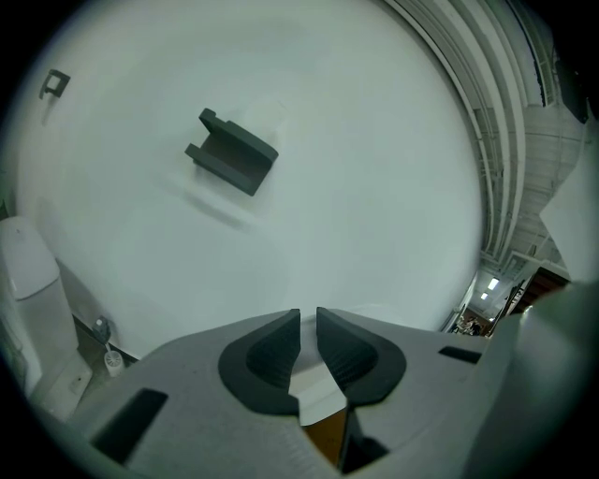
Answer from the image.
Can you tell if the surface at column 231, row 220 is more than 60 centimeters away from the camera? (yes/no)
No
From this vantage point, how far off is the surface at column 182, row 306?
32.5 centimeters
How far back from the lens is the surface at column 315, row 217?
38.8 centimeters
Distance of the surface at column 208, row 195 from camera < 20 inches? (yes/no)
Yes
